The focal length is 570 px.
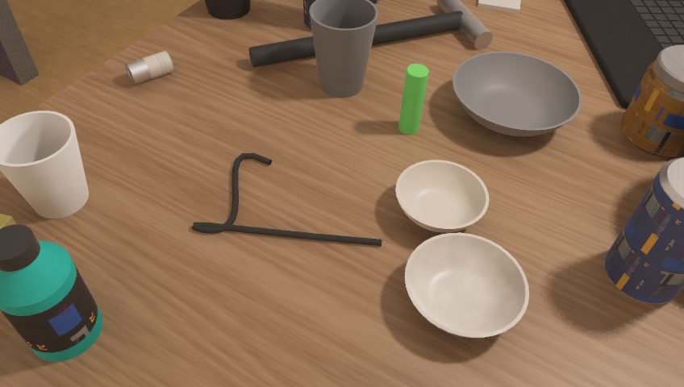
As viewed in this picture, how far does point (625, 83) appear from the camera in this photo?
2.292 ft

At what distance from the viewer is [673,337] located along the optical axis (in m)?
0.48

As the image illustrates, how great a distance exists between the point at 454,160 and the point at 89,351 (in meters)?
0.40

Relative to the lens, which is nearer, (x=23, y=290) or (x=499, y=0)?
(x=23, y=290)

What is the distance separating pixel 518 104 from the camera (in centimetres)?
67.7

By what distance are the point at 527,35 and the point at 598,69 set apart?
107 millimetres

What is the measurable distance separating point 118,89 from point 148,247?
9.81 inches

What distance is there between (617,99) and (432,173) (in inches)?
11.19

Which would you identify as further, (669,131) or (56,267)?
(669,131)

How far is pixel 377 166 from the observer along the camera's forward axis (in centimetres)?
60.5

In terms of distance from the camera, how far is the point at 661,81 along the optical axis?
23.04 inches

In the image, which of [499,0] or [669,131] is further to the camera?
[499,0]

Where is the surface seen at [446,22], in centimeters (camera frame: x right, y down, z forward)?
(14.0, -22.9, 76.4)

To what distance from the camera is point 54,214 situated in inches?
21.15

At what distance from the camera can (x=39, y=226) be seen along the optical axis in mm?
536

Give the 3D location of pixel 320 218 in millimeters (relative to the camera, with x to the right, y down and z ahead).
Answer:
(-21, 25, 554)

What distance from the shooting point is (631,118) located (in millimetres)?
628
